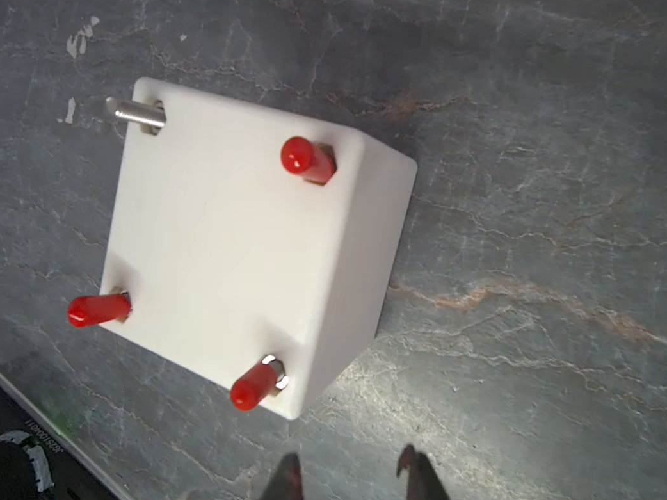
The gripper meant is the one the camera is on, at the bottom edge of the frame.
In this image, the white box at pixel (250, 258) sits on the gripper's left.
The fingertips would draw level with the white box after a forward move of 86 mm.
